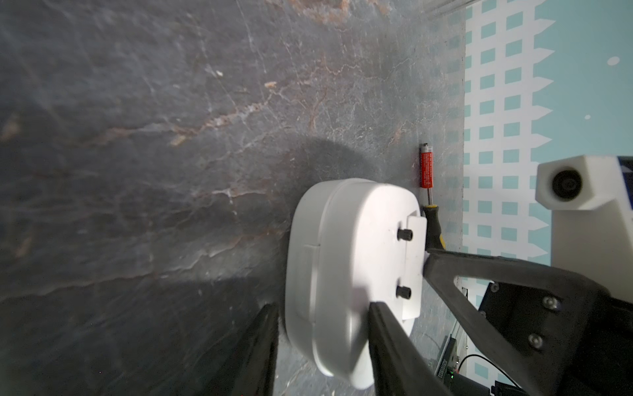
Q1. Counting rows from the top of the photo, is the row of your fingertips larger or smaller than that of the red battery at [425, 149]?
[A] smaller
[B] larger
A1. B

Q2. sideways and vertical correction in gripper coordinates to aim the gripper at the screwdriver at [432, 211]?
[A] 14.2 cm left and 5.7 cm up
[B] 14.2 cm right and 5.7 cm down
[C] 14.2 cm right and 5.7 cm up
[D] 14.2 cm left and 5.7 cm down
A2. B

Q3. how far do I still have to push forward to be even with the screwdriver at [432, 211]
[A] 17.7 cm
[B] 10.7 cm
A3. A

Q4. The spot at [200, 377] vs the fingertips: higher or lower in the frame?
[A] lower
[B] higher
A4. A

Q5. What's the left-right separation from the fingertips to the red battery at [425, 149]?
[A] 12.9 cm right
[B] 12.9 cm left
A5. A

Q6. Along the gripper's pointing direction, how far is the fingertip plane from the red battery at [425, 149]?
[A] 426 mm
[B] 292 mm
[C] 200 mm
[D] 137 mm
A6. C

